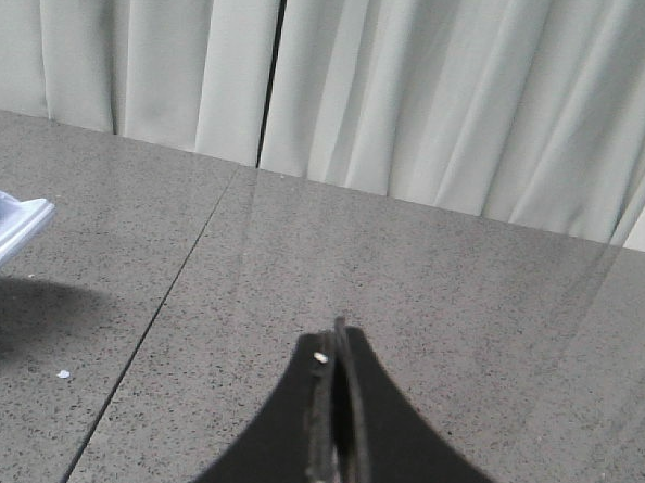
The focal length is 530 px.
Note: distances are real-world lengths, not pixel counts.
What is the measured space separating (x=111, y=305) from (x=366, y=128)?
1.357 feet

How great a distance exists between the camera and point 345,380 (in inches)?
3.60

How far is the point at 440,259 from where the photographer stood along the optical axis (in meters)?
0.627

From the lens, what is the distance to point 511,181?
75.5cm

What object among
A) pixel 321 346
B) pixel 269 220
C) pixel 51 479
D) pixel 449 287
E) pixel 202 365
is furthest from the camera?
pixel 269 220

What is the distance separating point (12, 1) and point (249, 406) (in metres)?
0.597

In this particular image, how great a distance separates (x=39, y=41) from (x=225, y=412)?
1.859 feet

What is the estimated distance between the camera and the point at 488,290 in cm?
59.0

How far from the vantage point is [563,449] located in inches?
16.00

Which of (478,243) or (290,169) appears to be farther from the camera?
(290,169)

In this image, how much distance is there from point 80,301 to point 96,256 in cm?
6.7

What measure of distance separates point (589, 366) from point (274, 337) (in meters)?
0.298

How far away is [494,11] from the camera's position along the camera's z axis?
0.646 metres

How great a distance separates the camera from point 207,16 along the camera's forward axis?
674 mm

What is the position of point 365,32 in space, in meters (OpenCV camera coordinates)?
(0.053, -0.261, 0.662)

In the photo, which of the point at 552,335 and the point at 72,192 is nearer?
the point at 552,335

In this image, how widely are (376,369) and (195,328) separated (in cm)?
36.0

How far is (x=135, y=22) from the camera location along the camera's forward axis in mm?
657

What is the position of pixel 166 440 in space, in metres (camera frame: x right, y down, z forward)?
(-0.097, 0.124, 0.340)

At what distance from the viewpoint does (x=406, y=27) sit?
645 millimetres

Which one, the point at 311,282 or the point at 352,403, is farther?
the point at 311,282

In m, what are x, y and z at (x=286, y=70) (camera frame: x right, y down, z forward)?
(-0.046, -0.218, 0.675)

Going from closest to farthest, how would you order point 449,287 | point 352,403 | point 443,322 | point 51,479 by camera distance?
1. point 352,403
2. point 51,479
3. point 443,322
4. point 449,287
